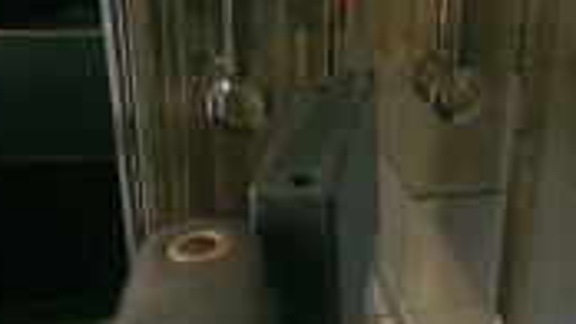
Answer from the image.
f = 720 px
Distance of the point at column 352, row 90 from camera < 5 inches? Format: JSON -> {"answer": true}
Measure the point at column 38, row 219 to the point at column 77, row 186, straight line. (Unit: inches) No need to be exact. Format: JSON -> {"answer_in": 3}
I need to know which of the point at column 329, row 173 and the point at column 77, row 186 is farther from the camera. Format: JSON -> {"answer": "point at column 77, row 186"}
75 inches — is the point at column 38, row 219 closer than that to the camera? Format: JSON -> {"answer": true}
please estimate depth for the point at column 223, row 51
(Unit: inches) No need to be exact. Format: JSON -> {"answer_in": 4}
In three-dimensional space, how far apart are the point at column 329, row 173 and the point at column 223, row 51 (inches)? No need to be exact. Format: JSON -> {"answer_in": 2}
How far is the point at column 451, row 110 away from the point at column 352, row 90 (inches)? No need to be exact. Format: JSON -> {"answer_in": 1}
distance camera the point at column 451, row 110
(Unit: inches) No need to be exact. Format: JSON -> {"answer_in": 5}
